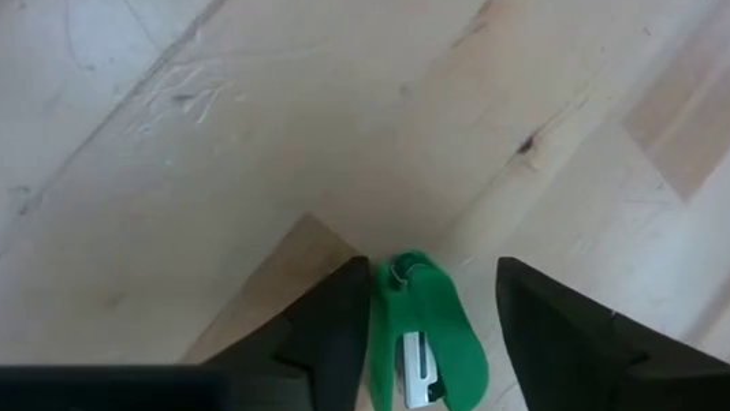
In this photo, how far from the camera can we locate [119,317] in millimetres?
96

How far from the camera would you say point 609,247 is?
0.408ft

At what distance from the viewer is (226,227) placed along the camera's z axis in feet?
0.32

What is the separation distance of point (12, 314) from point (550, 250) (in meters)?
0.12

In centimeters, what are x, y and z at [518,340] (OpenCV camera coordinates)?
(3.2, 2.8, 9.0)

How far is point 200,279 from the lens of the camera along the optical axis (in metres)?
0.10

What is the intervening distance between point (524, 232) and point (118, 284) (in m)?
0.10

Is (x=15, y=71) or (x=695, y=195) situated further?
(x=695, y=195)

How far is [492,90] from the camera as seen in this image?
4.20 inches

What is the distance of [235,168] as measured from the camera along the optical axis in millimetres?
96

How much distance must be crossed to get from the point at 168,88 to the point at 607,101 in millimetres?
108

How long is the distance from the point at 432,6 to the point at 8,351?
11.4 cm

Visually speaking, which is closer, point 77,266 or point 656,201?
point 77,266

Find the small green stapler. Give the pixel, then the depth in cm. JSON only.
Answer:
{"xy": [425, 350], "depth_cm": 10.0}

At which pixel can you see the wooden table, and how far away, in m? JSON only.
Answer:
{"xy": [160, 126], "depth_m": 0.091}

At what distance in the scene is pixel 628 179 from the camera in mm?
122

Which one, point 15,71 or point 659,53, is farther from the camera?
point 659,53

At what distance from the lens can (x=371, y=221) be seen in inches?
4.15

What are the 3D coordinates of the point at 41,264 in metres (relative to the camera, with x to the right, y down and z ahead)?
(-0.063, 0.012, 0.091)
